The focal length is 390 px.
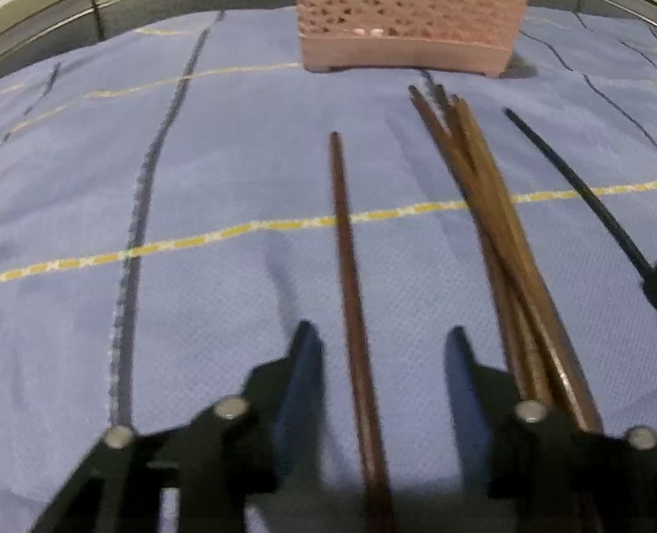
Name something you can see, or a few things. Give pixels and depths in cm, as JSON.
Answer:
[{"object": "blue cloth", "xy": [224, 191], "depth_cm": 16.7}]

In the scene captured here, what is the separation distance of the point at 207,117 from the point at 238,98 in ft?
0.08

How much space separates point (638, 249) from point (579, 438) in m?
0.14

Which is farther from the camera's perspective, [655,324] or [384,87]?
[384,87]

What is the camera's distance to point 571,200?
0.17 meters

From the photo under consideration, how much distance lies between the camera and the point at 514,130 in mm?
198

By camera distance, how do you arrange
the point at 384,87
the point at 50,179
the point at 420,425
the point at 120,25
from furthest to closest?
1. the point at 120,25
2. the point at 384,87
3. the point at 50,179
4. the point at 420,425

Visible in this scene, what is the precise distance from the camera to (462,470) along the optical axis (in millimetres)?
101

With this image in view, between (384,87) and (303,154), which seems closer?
(303,154)

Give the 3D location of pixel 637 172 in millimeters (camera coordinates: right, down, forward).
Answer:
(191, -57, 178)

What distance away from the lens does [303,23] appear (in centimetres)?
21.2

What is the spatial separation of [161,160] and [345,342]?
0.431ft

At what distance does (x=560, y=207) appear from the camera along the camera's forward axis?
16.4 centimetres

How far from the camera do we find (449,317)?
0.13 meters

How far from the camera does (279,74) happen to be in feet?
0.77

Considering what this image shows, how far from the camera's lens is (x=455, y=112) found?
0.662 feet

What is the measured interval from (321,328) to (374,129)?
0.384ft

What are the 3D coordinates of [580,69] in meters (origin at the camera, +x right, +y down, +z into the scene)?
(0.230, -0.185, 0.268)
